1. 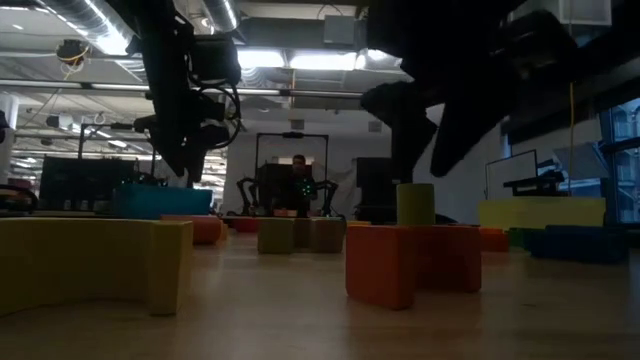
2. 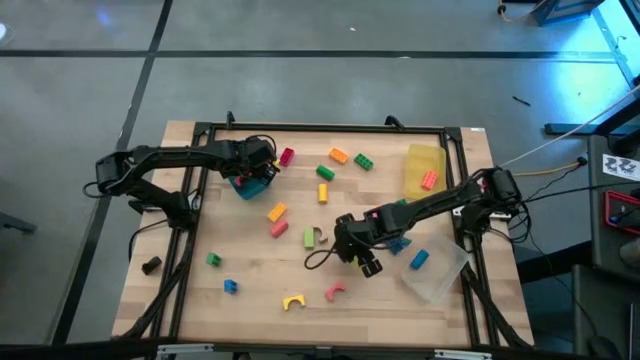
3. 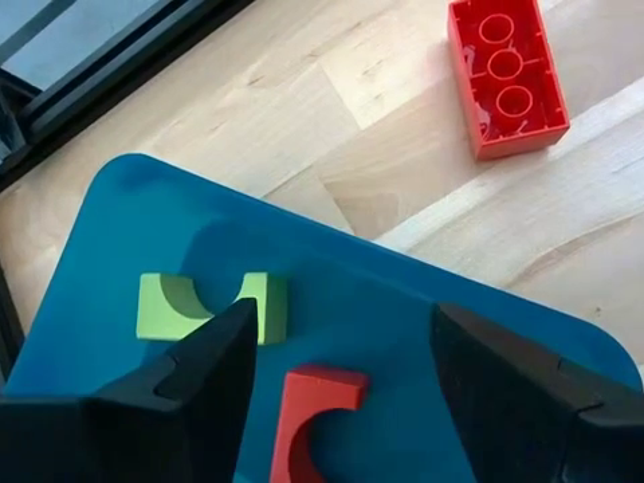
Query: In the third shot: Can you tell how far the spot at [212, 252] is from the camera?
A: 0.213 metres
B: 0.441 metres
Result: A
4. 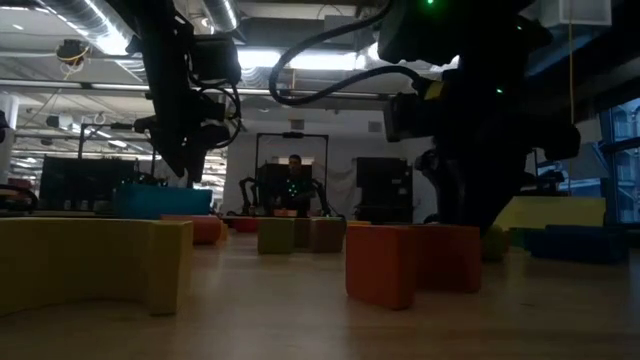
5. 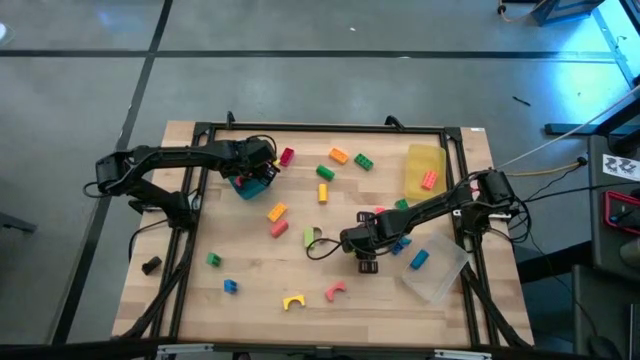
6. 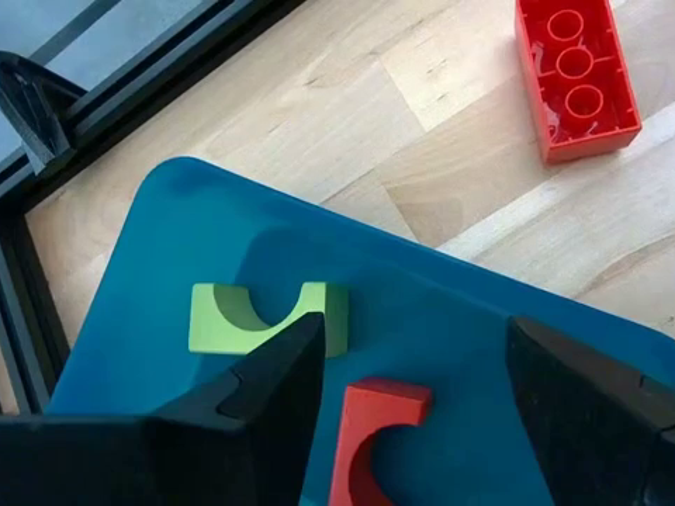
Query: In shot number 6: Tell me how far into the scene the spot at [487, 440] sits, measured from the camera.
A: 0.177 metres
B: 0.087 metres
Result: A
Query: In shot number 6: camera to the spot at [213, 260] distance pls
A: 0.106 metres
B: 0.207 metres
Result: B
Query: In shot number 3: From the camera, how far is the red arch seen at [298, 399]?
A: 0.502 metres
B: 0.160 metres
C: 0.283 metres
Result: B
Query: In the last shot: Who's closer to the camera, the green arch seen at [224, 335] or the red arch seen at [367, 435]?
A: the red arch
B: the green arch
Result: A
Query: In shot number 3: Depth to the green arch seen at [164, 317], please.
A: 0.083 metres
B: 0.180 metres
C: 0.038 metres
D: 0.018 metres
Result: B
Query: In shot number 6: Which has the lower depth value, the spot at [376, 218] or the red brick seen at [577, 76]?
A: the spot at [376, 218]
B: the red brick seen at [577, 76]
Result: B
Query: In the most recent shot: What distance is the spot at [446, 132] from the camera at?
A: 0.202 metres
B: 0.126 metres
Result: A
